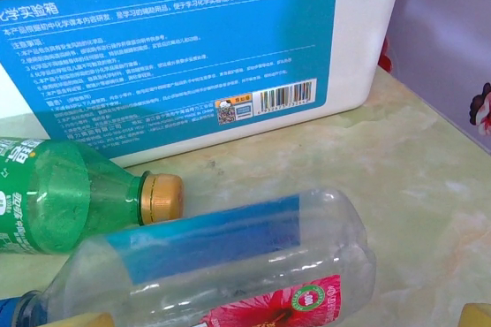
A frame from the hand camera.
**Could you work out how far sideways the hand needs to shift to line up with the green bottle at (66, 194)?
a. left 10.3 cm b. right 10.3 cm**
a

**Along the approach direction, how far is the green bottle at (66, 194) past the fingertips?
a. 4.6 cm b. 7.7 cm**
b

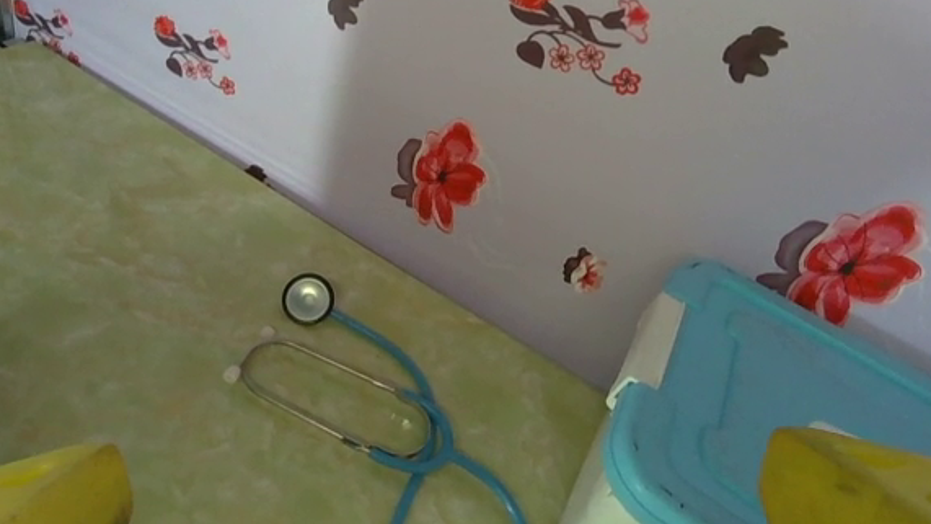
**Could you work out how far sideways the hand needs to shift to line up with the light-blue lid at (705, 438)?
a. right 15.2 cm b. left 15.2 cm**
a

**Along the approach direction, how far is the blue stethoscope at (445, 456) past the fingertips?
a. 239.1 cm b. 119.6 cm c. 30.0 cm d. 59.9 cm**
c

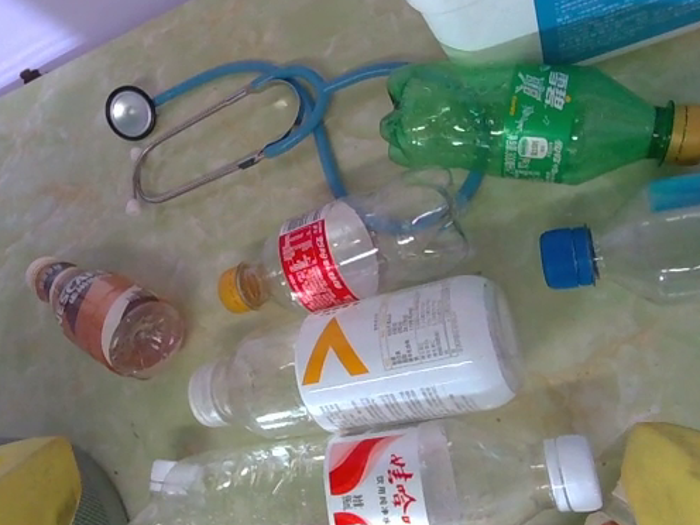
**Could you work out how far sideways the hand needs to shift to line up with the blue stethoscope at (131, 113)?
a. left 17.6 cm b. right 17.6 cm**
a

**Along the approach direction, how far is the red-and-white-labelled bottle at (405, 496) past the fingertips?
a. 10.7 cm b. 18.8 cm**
a

